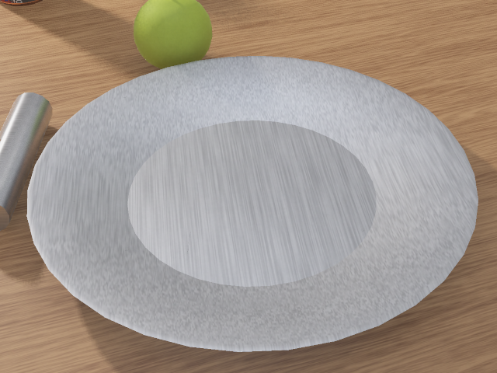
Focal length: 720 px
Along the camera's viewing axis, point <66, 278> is 0.373m out.
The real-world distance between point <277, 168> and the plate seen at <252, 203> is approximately 0.038m.
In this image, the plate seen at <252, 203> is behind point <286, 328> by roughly 0.089m.
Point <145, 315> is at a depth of 0.359m.
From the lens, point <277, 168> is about 0.467m away.
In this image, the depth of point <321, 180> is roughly 0.457m.
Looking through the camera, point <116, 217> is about 0.431m away.
